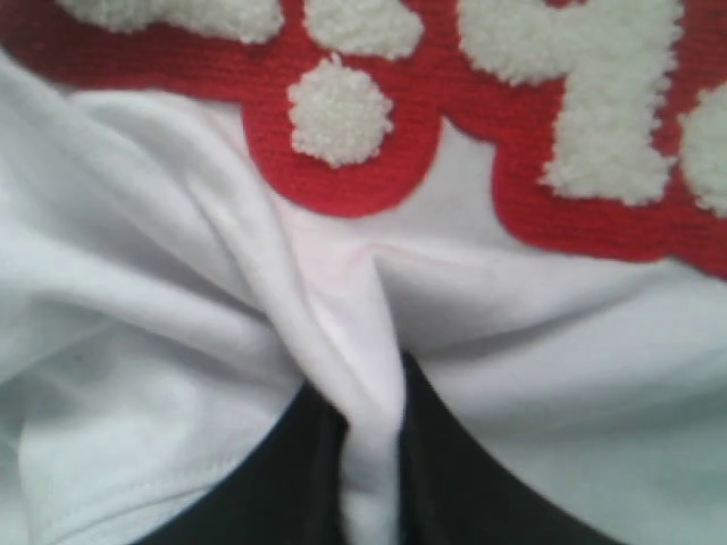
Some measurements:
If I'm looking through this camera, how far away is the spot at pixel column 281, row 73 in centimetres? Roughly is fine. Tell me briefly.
Somewhere near 10 cm.
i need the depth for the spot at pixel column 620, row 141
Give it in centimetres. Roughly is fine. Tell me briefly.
Approximately 10 cm.
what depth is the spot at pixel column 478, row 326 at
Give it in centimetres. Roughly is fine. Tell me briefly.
Roughly 11 cm.
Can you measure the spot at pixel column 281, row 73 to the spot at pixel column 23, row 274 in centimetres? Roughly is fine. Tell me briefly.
My estimate is 6 cm.
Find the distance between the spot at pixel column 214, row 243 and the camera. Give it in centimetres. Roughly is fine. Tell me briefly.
It's about 10 cm away.
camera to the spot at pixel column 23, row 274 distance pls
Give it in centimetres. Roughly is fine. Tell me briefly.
I'd estimate 11 cm.
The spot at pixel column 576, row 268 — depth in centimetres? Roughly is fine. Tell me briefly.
11 cm from the camera.
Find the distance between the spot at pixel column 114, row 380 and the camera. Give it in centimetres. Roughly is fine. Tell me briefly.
I'd estimate 12 cm.
